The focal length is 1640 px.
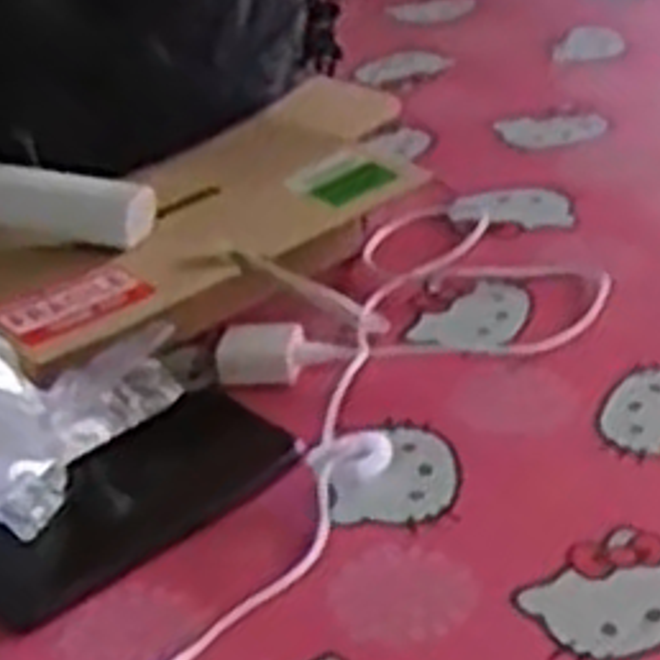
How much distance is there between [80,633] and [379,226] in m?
0.37

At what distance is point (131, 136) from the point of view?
0.96 meters

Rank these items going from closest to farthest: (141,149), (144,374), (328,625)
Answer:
(328,625), (144,374), (141,149)

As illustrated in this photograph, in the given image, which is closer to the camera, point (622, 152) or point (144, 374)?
point (144, 374)

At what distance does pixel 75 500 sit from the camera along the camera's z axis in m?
0.82

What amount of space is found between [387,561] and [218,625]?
0.08 m

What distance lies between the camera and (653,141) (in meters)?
1.12

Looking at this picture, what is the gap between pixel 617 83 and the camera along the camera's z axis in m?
1.23

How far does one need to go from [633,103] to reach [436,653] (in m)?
0.60

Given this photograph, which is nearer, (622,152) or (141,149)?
(141,149)

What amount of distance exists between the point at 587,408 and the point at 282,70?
0.33 meters

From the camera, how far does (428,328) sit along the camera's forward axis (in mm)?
928

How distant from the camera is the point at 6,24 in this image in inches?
35.20

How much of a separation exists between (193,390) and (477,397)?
152 mm

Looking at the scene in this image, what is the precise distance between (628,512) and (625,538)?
19 millimetres

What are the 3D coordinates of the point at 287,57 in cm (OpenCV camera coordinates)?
(-2.7, -17.3, 104.3)

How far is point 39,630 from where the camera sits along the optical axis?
0.74 meters

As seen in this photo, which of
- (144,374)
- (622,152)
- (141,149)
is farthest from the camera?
(622,152)

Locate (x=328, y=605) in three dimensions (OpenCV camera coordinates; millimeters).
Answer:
(0, 119, 726)

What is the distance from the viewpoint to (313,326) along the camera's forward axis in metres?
0.93

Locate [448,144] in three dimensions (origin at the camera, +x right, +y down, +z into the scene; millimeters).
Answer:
(83, -130, 1148)

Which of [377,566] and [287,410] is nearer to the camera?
[377,566]

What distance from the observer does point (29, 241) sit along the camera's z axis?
93.3 cm
